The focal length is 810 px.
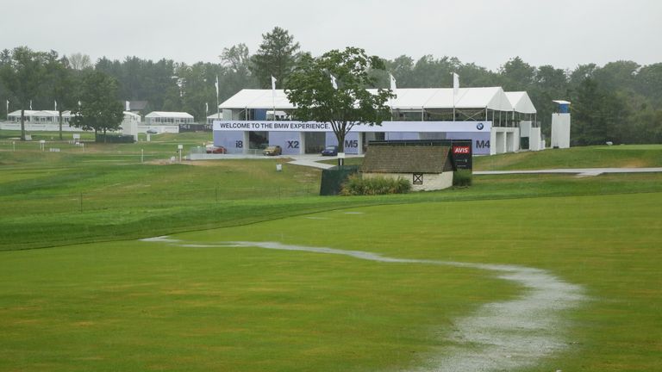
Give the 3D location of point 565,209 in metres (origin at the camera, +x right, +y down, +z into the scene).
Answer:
(10.51, 1.06, 36.44)

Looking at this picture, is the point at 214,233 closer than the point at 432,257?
No

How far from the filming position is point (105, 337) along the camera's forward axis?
13.1 metres

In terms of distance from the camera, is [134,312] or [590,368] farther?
[134,312]

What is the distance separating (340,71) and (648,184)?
3764 centimetres

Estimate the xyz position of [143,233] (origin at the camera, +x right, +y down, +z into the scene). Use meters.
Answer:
(-7.67, 1.96, 33.31)

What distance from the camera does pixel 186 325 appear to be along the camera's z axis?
1409 cm

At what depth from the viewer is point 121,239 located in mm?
31875

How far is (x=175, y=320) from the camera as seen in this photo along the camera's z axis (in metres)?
14.6

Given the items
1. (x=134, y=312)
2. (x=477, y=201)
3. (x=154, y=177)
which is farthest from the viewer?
(x=154, y=177)

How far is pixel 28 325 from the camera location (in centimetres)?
1431

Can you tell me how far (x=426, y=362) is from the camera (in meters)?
11.5

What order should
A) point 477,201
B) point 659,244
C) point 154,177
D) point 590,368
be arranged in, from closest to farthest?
point 590,368
point 659,244
point 477,201
point 154,177

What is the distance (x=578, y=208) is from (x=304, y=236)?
13692 mm

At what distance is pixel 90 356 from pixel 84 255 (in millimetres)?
15473

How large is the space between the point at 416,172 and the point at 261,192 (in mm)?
11243

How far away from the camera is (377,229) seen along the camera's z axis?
1251 inches

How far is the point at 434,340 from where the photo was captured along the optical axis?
42.1 ft

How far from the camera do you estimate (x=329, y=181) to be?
5691 centimetres

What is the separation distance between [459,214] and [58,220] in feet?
58.3

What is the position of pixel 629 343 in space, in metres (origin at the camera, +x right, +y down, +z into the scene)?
(4.49, 2.37, 12.24)

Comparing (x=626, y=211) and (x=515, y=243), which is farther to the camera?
(x=626, y=211)

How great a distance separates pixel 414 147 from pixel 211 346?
159 ft
